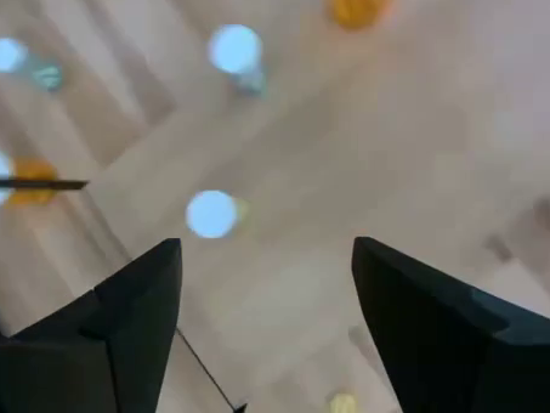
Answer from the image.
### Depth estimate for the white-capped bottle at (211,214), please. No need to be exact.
0.21m

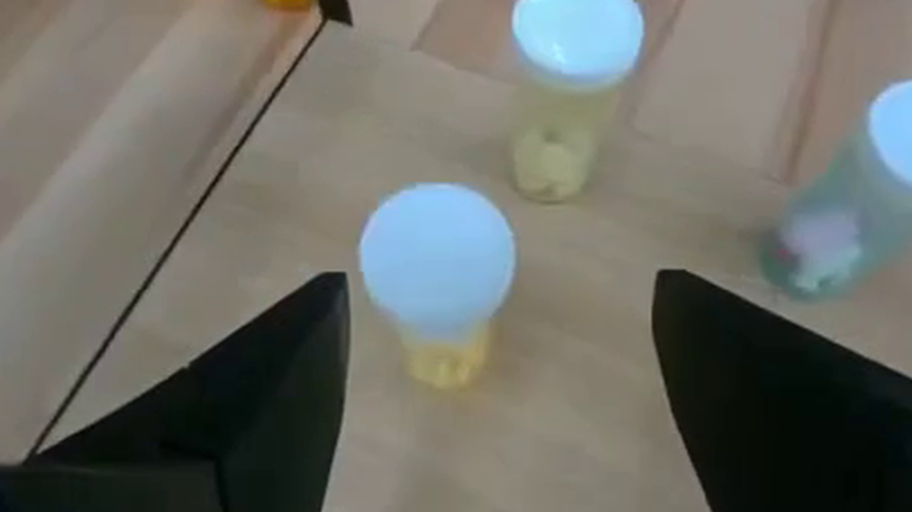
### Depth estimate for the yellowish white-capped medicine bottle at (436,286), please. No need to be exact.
0.12m

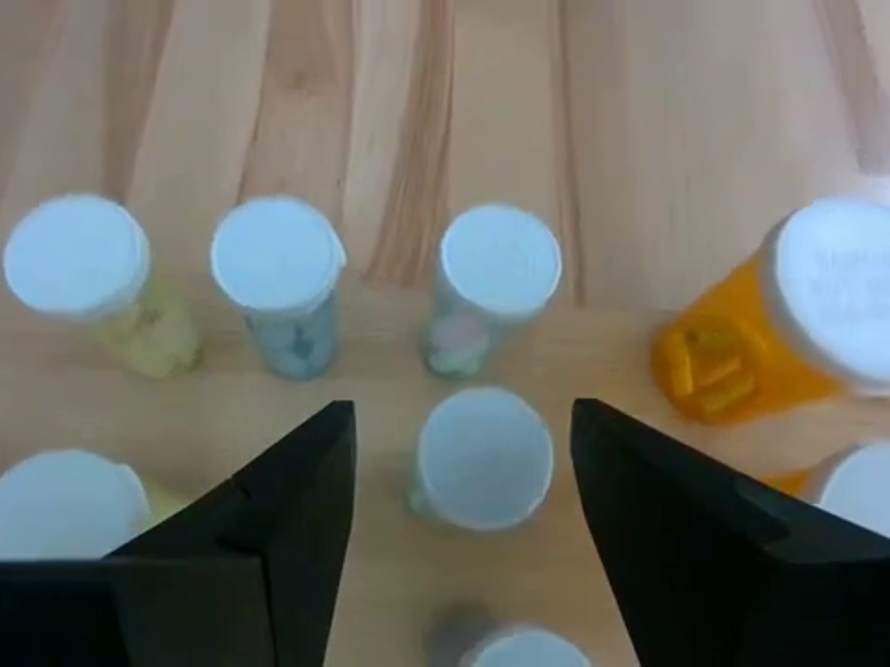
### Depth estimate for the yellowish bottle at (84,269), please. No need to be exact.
0.12m

